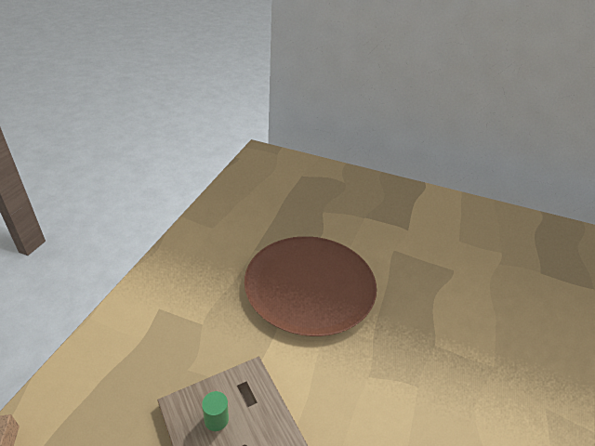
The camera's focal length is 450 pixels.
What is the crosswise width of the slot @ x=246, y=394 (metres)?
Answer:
0.009 meters
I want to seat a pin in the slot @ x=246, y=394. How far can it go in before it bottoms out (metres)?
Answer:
0.009 meters
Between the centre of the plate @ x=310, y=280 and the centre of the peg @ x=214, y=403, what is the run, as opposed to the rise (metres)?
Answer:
0.164 meters
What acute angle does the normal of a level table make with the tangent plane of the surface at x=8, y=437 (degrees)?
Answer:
1 deg
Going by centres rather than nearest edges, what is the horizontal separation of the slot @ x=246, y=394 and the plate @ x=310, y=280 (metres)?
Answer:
0.136 meters
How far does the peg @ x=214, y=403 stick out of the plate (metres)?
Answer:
0.024 meters
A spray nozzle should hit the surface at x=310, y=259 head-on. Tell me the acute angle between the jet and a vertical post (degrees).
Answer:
0 deg
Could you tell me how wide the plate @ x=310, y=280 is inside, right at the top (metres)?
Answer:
0.131 meters
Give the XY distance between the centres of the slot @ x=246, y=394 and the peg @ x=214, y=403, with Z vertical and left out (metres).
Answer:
0.030 meters
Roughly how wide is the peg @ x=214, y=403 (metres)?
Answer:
0.018 meters
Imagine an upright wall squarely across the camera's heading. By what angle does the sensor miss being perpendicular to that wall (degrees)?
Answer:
50 deg
